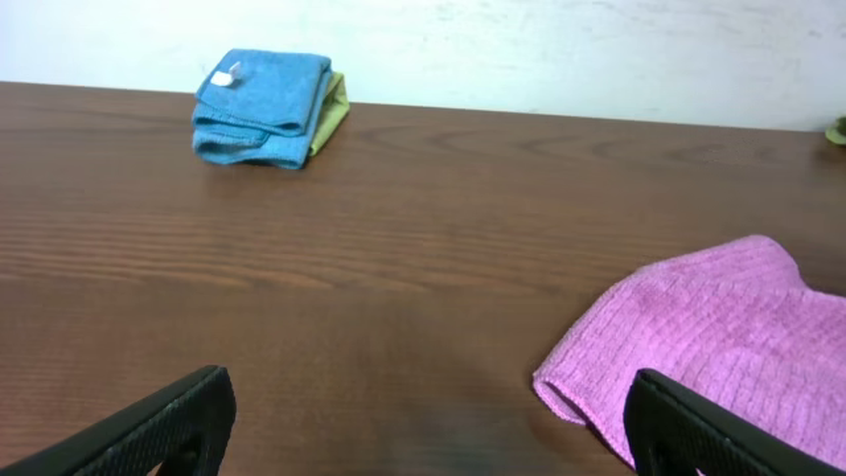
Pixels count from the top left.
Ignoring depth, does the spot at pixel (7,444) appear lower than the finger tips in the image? Yes.
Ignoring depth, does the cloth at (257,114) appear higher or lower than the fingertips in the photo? The cloth at (257,114) is higher in the photo.
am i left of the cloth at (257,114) No.
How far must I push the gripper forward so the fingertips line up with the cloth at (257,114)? 37.4 centimeters more.
